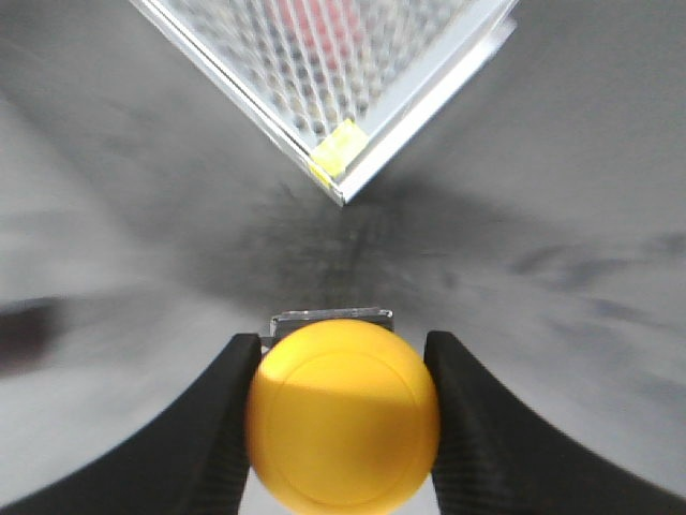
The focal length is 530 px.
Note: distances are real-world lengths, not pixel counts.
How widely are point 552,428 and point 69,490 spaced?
0.066m

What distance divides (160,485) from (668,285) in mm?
248

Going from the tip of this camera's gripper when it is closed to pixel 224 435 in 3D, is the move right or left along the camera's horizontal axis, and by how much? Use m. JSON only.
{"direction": "left", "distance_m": 0.019}

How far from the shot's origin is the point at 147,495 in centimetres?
6.2

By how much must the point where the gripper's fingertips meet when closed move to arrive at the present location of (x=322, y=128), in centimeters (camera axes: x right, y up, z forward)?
(-0.8, 7.2, 7.9)

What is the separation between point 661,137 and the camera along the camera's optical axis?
256 millimetres

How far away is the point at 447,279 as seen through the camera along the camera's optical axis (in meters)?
0.245

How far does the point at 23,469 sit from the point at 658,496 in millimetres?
254

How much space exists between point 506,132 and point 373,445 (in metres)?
0.196

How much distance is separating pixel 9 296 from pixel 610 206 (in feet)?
0.916

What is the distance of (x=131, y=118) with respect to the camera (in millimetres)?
256

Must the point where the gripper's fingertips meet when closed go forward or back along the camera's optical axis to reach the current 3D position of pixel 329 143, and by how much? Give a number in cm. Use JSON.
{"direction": "forward", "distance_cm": 7.7}

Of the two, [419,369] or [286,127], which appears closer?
[419,369]

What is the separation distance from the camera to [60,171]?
252 millimetres

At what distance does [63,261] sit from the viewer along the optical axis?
24.5 centimetres

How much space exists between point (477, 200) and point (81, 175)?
186 millimetres

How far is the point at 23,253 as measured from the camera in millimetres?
246

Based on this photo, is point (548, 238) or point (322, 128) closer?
point (322, 128)

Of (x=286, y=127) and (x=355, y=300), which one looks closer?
(x=286, y=127)

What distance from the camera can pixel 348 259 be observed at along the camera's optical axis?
0.246 metres

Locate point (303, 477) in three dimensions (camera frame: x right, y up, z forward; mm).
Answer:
(-7, -43, 96)

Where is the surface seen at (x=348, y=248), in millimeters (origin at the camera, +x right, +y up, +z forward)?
(2, -4, 247)

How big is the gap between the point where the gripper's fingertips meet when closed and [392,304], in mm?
125

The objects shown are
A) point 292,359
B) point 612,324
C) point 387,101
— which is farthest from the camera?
point 612,324

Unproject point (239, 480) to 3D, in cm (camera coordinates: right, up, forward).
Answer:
(-1.9, -4.3, 9.6)

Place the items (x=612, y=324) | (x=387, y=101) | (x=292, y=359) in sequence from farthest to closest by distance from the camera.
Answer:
(x=612, y=324) → (x=387, y=101) → (x=292, y=359)

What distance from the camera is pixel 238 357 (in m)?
0.103
